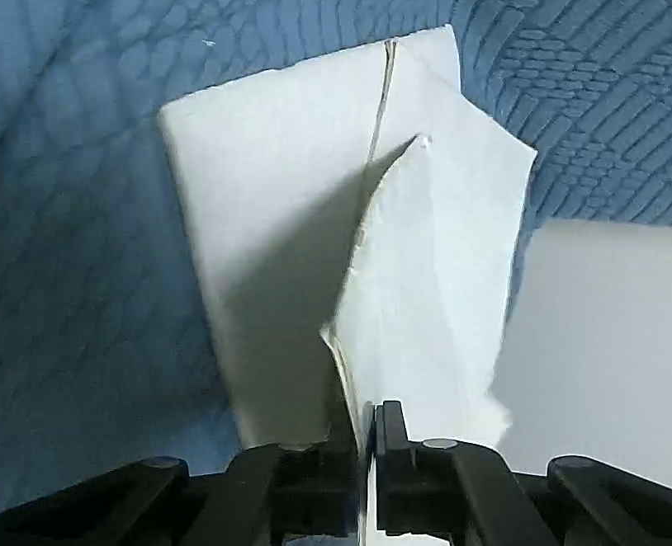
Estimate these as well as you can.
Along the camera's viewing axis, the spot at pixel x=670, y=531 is 72 mm out.
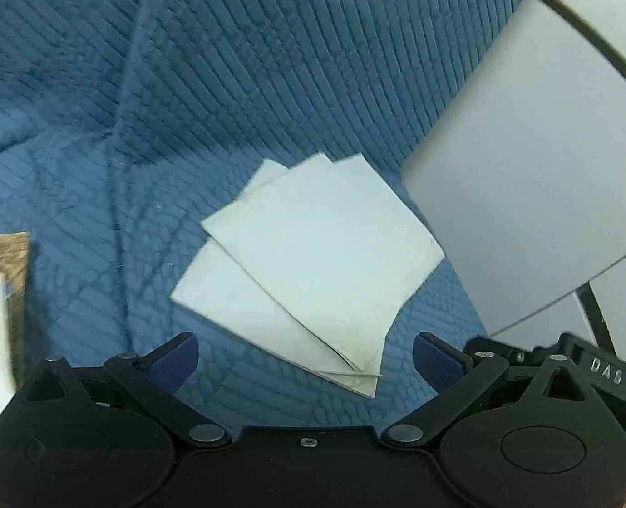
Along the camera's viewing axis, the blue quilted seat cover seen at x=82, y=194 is 221 mm out.
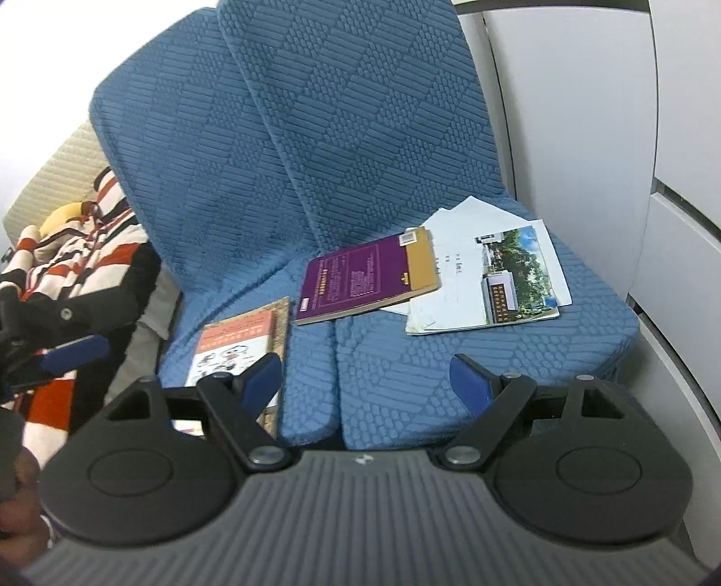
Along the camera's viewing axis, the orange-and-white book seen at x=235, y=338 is 498 mm out.
